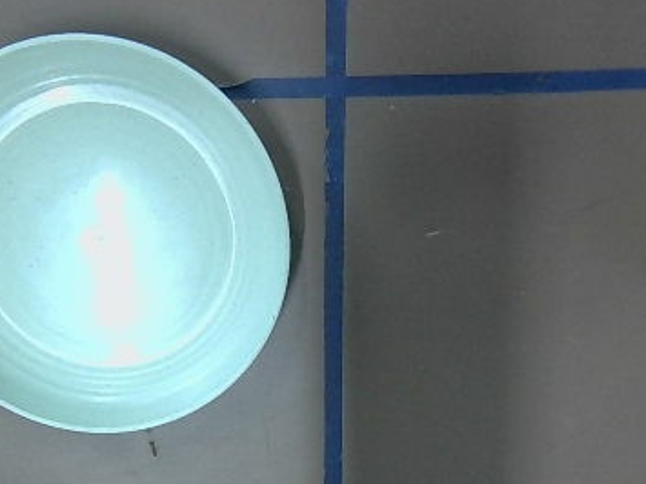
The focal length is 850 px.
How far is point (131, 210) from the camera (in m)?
0.43
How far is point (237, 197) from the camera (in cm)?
42.3
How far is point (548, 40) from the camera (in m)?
0.41
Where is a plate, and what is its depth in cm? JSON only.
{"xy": [91, 219], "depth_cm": 43.3}
